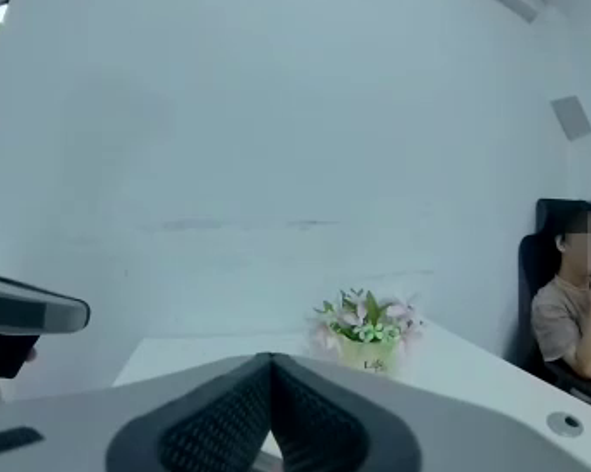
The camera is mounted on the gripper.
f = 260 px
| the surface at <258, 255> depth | 25 in |
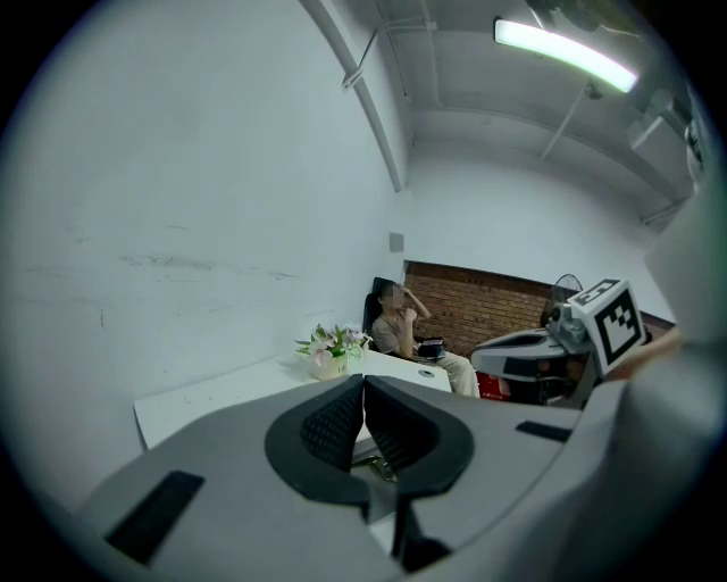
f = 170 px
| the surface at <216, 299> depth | 14 in |
